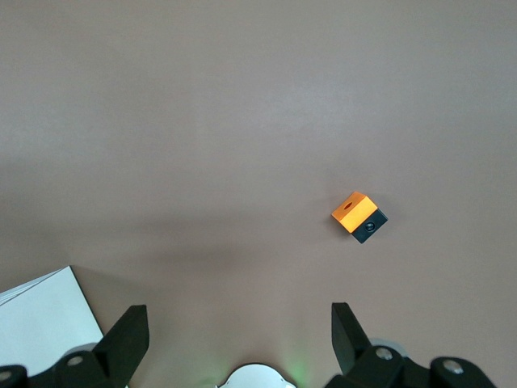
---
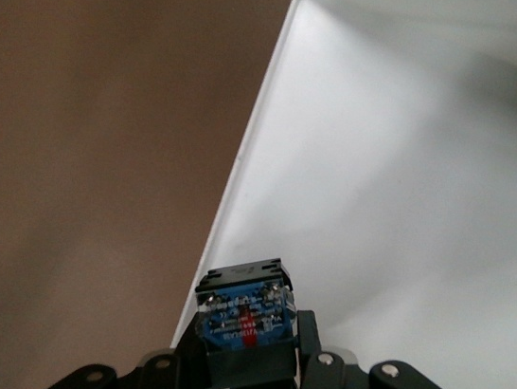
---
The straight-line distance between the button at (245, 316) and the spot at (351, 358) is 0.061 m.
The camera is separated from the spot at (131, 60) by 0.375 m.
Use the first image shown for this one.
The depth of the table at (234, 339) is 0.710 m.
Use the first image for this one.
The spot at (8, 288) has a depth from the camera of 0.692 m.
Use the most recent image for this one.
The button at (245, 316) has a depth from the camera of 0.135 m.
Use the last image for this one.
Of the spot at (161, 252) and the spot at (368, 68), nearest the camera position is the spot at (368, 68).
